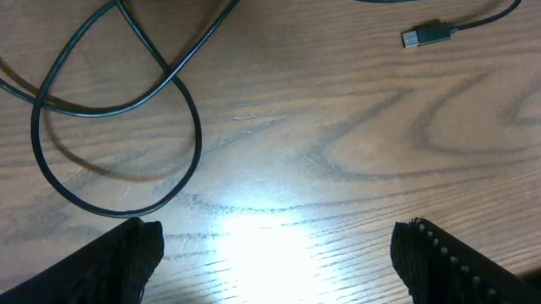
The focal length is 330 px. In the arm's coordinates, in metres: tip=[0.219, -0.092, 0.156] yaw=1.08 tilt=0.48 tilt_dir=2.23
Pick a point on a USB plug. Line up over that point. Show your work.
USB plug: pixel (428, 35)
Where the gripper would land: (233, 159)
Error right in the picture ≈ 0.161 m
Error up in the picture ≈ 0.102 m
Picture right, in the arm's axes = (cos(yaw), sin(yaw)) = (cos(1.08), sin(1.08)) = (0.471, 0.882)
Picture up, in the arm's axes = (-sin(yaw), cos(yaw)) = (-0.882, 0.471)
Move = error right × picture right + error up × picture up = 0.161 × (0.471, 0.882) + 0.102 × (-0.882, 0.471) = (-0.014, 0.190) m
Goal = tip + move = (0.219, -0.092) + (-0.014, 0.190) = (0.205, 0.098) m
Length of the move = √((-0.014)² + 0.190²) = 0.191 m
Lined up before moving (within 0.02 m)? 0.191 ≥ 0.02, so no
